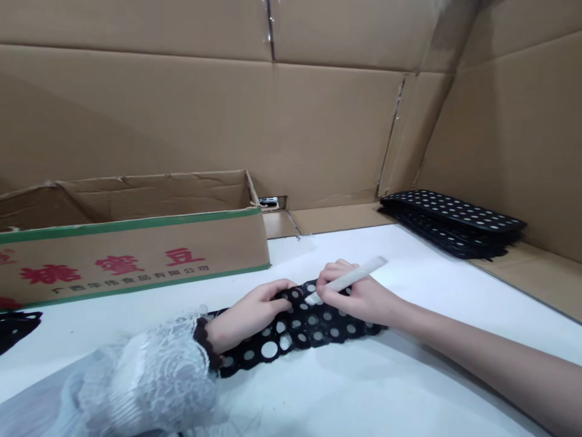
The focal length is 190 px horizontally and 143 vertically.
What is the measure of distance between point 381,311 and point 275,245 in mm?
285

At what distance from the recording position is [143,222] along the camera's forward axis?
241mm

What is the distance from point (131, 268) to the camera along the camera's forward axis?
29.0cm

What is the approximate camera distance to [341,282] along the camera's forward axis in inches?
8.48

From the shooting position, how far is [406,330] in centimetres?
18.3

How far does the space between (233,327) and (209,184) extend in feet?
1.491

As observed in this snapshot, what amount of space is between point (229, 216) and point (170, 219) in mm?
69

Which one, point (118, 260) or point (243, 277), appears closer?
point (118, 260)

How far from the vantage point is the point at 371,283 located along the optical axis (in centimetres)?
20.9

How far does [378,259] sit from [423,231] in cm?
31.5

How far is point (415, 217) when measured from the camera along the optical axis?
463 mm

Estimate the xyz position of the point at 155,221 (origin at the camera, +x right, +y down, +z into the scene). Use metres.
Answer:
(-0.165, 0.005, 0.246)

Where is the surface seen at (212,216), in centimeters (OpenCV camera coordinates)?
(-10.3, -0.3, 25.8)

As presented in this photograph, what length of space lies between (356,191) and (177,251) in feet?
1.814

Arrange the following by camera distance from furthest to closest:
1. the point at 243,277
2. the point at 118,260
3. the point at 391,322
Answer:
the point at 243,277 > the point at 118,260 > the point at 391,322

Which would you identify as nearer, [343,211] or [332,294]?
[332,294]

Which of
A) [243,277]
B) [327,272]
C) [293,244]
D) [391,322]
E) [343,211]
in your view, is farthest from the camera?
[343,211]

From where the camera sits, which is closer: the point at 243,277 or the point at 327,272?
the point at 327,272

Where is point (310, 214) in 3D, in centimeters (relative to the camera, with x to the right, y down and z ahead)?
(6.1, -1.5, 59.0)

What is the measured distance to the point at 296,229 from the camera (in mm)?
499

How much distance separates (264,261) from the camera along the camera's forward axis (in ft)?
1.131

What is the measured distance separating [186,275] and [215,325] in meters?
0.160

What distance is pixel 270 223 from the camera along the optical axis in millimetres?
543
